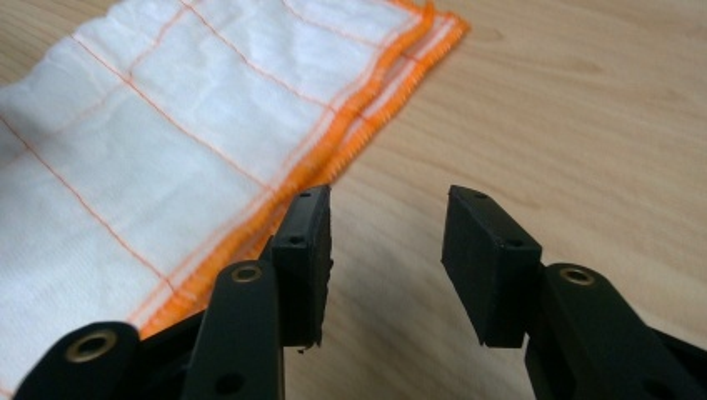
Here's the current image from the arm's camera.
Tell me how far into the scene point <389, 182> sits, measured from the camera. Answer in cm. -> It's roughly 14.2 cm from the lens.
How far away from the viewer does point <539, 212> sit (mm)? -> It's about 134 mm away.
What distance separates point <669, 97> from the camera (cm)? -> Its depth is about 16.7 cm.
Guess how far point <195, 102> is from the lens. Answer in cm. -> 16.0 cm or so.
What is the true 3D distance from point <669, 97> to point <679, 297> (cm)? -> 10.2 cm or so.
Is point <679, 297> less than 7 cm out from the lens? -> nope
